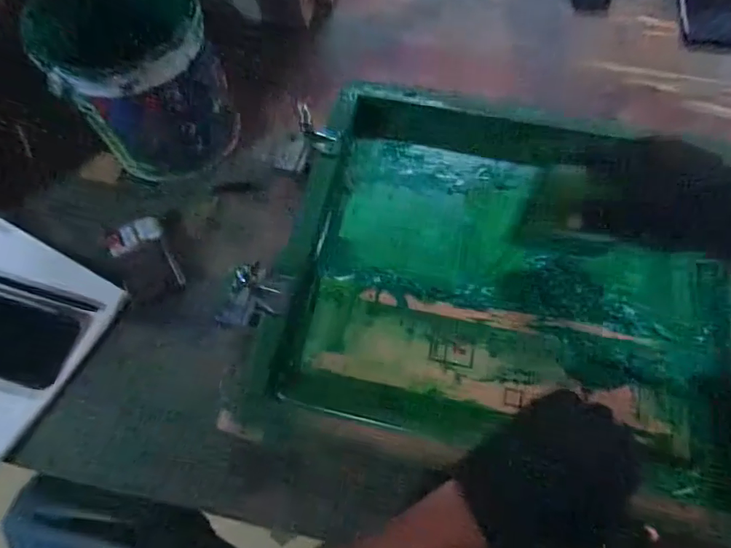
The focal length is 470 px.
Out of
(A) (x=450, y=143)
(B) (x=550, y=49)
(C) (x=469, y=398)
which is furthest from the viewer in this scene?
(B) (x=550, y=49)

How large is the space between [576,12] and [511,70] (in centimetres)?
16.8

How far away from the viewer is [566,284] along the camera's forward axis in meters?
0.480

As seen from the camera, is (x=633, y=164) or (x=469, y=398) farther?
(x=633, y=164)

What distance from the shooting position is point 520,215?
51.0 cm

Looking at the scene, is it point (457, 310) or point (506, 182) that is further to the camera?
point (506, 182)

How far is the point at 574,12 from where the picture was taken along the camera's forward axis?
2.141ft

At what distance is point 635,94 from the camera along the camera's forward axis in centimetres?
57.6

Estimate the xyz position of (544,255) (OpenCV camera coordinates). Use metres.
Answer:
(0.189, -0.021, 0.495)

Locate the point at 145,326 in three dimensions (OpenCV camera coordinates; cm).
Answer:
(-22.5, 5.3, 49.4)

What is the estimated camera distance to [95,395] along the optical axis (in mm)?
468

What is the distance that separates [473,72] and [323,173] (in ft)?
0.802

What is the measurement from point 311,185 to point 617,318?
13.60 inches

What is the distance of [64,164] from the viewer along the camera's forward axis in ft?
1.835

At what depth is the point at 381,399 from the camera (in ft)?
1.438

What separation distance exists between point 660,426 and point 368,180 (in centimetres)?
37.5

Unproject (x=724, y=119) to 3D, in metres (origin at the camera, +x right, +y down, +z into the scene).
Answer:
(0.411, -0.177, 0.523)

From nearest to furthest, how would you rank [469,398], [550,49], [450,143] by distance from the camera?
[469,398] < [450,143] < [550,49]

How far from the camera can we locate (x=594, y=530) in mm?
405

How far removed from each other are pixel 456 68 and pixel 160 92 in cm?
35.3

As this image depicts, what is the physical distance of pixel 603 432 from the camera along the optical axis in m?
0.435

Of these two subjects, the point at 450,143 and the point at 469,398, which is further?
the point at 450,143

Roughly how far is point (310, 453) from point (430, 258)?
0.220m
